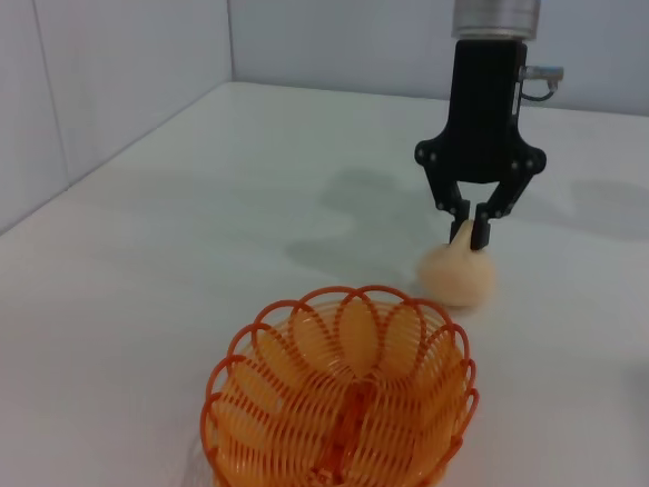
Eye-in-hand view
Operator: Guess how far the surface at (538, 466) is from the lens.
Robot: The surface at (538, 466) has a depth from the camera of 341 mm.
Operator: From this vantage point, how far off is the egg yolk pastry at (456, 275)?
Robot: The scene depth at the egg yolk pastry at (456, 275) is 444 mm.
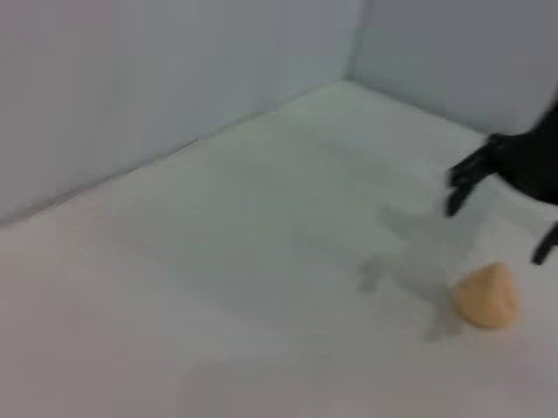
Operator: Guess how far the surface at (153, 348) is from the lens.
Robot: The surface at (153, 348) has a depth from the camera of 367 mm.
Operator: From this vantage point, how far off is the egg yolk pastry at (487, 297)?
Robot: The scene depth at the egg yolk pastry at (487, 297) is 449 mm.
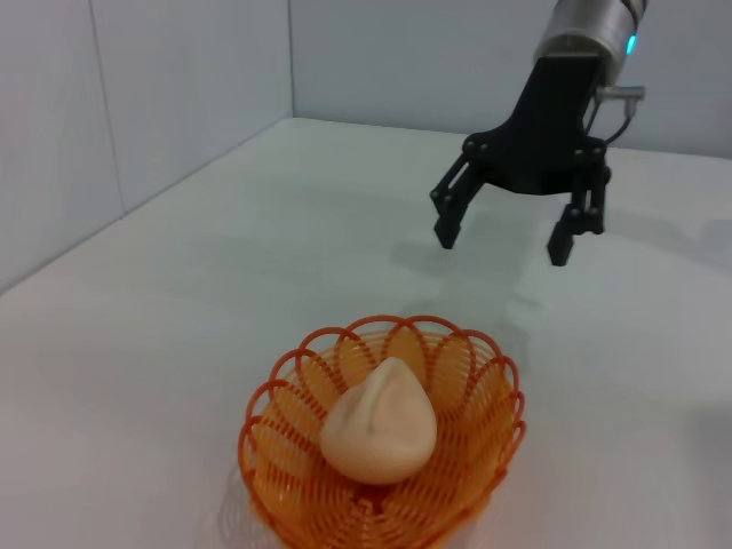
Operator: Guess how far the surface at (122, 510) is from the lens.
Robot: The surface at (122, 510) has a depth from the camera of 330 mm.
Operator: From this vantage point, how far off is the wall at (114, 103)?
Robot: The scene depth at the wall at (114, 103) is 583 mm.
